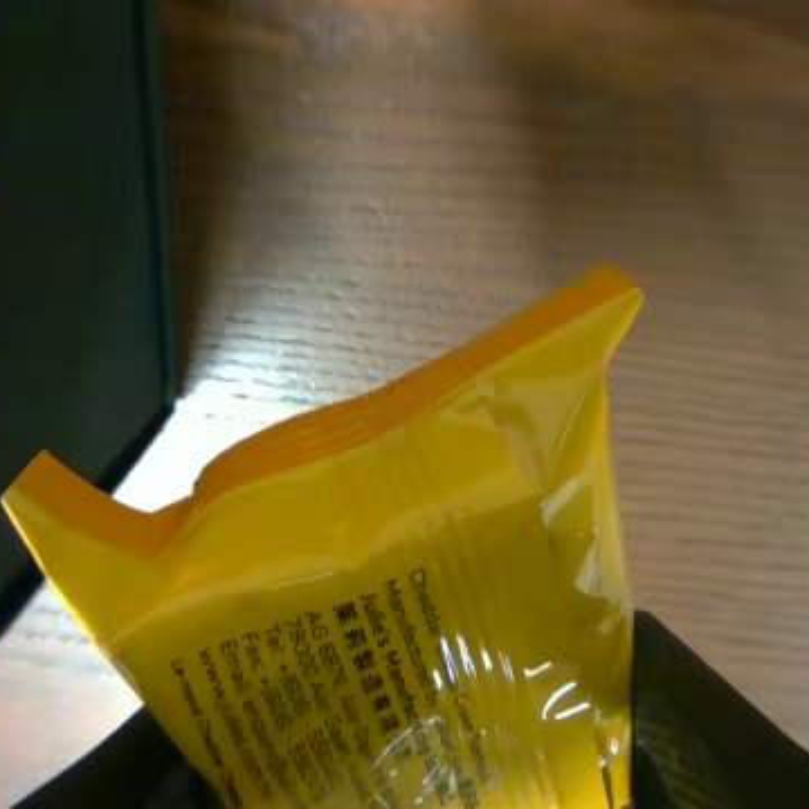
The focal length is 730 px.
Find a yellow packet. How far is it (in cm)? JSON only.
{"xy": [358, 616], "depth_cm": 6.4}
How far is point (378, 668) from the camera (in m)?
0.065
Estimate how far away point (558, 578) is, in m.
0.067
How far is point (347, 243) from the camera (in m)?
0.159
